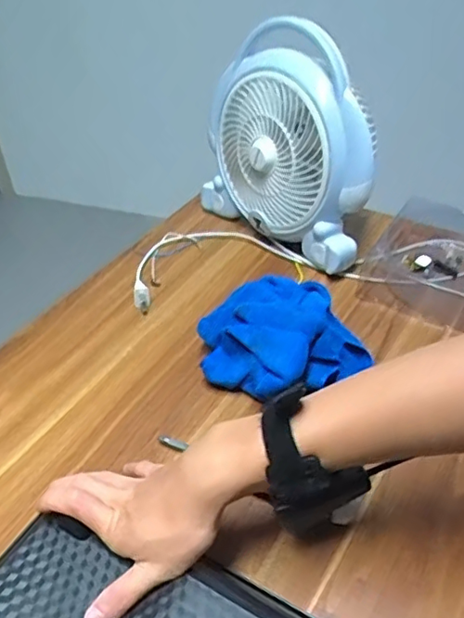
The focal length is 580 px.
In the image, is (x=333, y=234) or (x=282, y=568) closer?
(x=282, y=568)

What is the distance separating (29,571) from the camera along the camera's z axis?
412mm

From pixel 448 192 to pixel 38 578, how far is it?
649 millimetres

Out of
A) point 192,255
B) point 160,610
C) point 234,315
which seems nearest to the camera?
point 160,610

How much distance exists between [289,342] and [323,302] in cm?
8.9

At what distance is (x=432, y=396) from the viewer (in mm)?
325

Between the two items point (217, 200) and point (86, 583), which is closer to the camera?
point (86, 583)

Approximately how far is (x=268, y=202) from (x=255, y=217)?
0.036 meters

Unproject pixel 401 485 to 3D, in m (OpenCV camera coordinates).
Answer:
(0.141, 0.147, 0.477)

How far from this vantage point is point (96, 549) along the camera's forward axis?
41.9cm

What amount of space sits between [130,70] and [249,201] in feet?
3.844

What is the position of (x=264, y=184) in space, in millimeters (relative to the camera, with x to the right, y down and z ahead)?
(41, -159, 741)

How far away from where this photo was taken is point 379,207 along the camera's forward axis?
2.933ft

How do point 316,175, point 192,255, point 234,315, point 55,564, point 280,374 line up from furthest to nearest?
point 192,255
point 316,175
point 234,315
point 280,374
point 55,564

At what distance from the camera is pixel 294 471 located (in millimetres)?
355

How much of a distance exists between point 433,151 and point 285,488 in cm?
49.6

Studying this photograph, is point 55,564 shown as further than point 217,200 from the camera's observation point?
No

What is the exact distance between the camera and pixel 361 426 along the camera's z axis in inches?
13.42

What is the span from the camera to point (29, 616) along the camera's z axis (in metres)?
0.386

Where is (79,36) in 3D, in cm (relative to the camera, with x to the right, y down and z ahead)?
(-47.3, -84.4, 181.5)

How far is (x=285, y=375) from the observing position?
19.89 inches

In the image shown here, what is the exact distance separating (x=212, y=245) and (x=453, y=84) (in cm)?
36.2

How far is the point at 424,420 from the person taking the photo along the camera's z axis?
330 mm
